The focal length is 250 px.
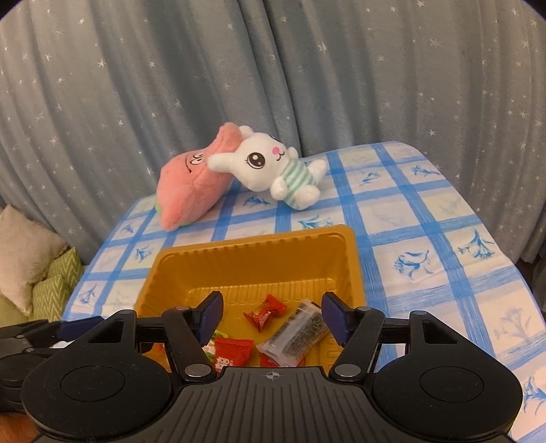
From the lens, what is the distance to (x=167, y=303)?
1.068 ft

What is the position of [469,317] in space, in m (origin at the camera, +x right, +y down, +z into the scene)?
(0.228, 0.094, 0.218)

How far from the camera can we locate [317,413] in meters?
0.043

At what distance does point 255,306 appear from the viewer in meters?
0.321

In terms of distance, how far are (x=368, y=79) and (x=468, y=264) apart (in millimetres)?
506

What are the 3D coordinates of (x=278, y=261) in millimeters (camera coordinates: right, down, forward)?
(9, 32, 317)

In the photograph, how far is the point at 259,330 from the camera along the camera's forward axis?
287 mm

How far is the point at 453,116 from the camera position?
510 millimetres

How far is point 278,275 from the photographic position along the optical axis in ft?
1.083

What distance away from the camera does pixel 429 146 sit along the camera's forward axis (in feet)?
1.969

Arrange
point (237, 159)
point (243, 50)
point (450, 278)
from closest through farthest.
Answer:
point (450, 278) → point (237, 159) → point (243, 50)

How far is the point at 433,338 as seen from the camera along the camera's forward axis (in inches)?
2.80

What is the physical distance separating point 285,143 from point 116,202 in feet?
2.068

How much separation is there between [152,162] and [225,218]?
375 millimetres

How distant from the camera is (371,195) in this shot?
426mm

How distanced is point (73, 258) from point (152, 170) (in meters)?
0.513

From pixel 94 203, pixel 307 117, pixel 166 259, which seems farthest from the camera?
pixel 94 203

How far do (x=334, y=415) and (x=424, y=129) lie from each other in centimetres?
75.4

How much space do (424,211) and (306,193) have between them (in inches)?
7.73

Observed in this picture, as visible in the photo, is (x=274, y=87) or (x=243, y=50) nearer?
(x=243, y=50)

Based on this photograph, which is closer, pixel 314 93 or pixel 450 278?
pixel 450 278

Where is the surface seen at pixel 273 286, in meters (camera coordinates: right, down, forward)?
(0.001, 0.067, 0.336)

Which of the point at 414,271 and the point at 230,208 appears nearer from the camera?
the point at 414,271
